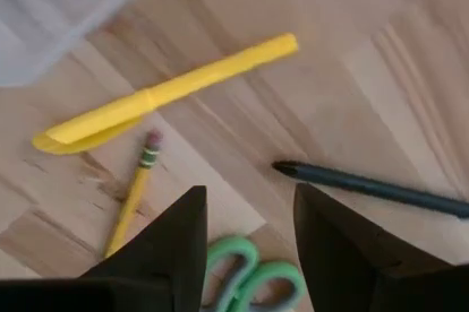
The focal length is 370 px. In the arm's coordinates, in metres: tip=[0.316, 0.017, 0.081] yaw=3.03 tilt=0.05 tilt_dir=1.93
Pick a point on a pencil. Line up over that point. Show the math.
Pencil: pixel (147, 158)
Where the gripper would land: (230, 104)
Error right in the image ≈ -0.044 m
Error up in the image ≈ -0.027 m
Image right, in the arm's axes = (cos(yaw), sin(yaw)) = (cos(3.03), sin(3.03)) = (-0.994, 0.111)
Image up, in the arm's axes = (-sin(yaw), cos(yaw)) = (-0.111, -0.994)
Move = error right × image right + error up × image up = -0.044 × (-0.994, 0.111) + (-0.027) × (-0.111, -0.994) = (0.047, 0.022) m
Goal = tip + move = (0.316, 0.017) + (0.047, 0.022) = (0.363, 0.039) m
Length of the move = √(0.047² + 0.022²) = 0.052 m
Lined up already (within 0.02 m)? 0.052 ≥ 0.02, so no
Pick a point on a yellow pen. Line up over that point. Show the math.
Yellow pen: pixel (90, 129)
Where the gripper would land: (230, 104)
Error right in the image ≈ -0.071 m
Error up in the image ≈ -0.008 m
Image right, in the arm's axes = (cos(yaw), sin(yaw)) = (cos(3.03), sin(3.03)) = (-0.994, 0.111)
Image up, in the arm's axes = (-sin(yaw), cos(yaw)) = (-0.111, -0.994)
Move = error right × image right + error up × image up = -0.071 × (-0.994, 0.111) + (-0.008) × (-0.111, -0.994) = (0.071, 0.000) m
Goal = tip + move = (0.316, 0.017) + (0.071, 0.000) = (0.387, 0.017) m
Length of the move = √(0.071² + 0.000²) = 0.071 m
Lined up already (within 0.02 m)? 0.071 ≥ 0.02, so no
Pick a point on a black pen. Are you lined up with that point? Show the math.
Black pen: pixel (309, 173)
Where the gripper would land: (230, 104)
Error right in the image ≈ 0.045 m
Error up in the image ≈ -0.038 m
Image right, in the arm's axes = (cos(yaw), sin(yaw)) = (cos(3.03), sin(3.03)) = (-0.994, 0.111)
Image up, in the arm's axes = (-sin(yaw), cos(yaw)) = (-0.111, -0.994)
Move = error right × image right + error up × image up = 0.045 × (-0.994, 0.111) + (-0.038) × (-0.111, -0.994) = (-0.041, 0.043) m
Goal = tip + move = (0.316, 0.017) + (-0.041, 0.043) = (0.275, 0.060) m
Length of the move = √((-0.041)² + 0.043²) = 0.059 m
Lined up (within 0.02 m)? 0.059 ≥ 0.02, so no
